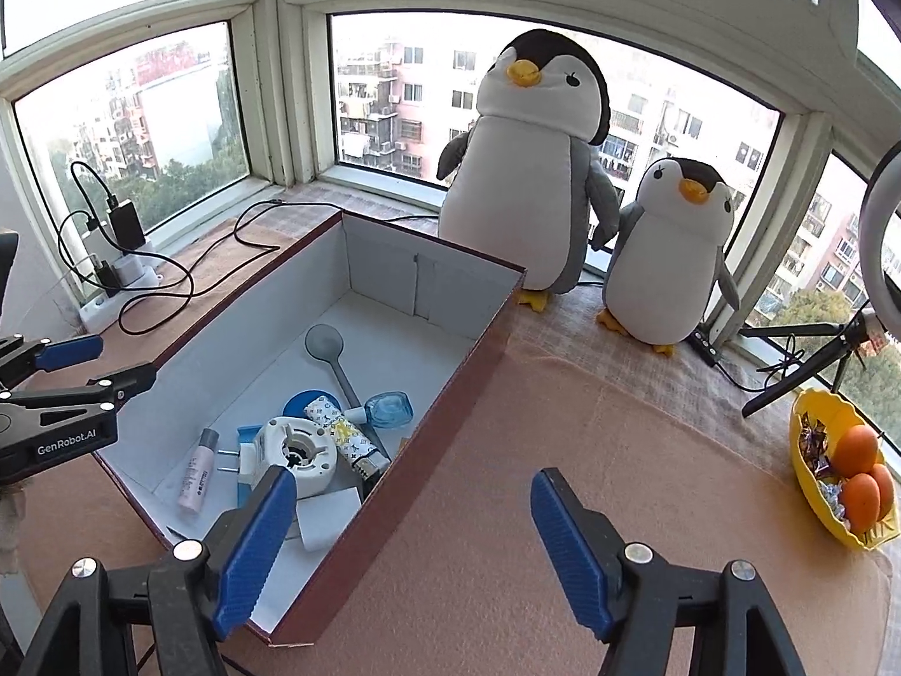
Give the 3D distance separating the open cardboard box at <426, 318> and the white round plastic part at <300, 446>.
~195 mm
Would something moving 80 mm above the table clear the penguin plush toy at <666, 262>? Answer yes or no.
No
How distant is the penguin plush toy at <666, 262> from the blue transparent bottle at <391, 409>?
~308 mm
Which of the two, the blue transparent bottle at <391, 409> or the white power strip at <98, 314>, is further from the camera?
The white power strip
